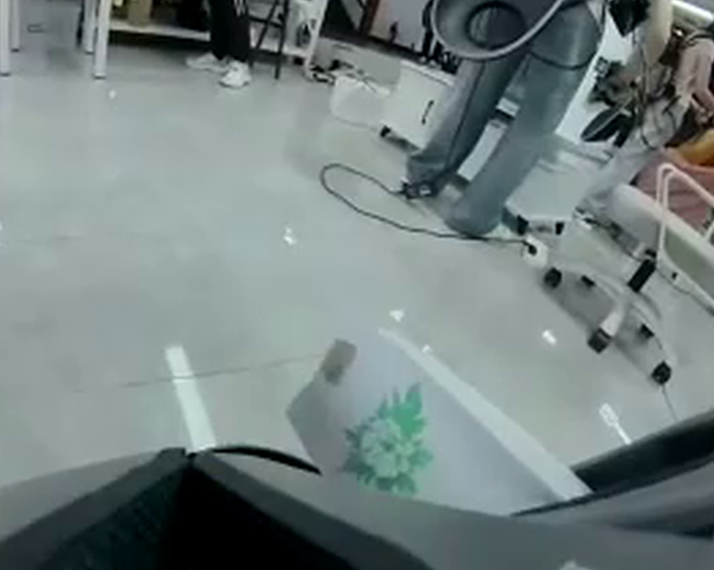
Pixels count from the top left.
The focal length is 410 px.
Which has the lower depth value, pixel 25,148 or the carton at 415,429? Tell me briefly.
The carton at 415,429, I think.
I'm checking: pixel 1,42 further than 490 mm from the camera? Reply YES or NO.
YES.
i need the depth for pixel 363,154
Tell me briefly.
Around 1925 mm.
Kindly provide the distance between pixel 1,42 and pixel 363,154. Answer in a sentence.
My estimate is 1853 mm.
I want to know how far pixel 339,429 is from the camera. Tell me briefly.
Somewhere near 185 mm.
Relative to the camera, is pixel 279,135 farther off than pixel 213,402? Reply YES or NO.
YES.
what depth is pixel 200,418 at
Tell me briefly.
About 573 mm from the camera.
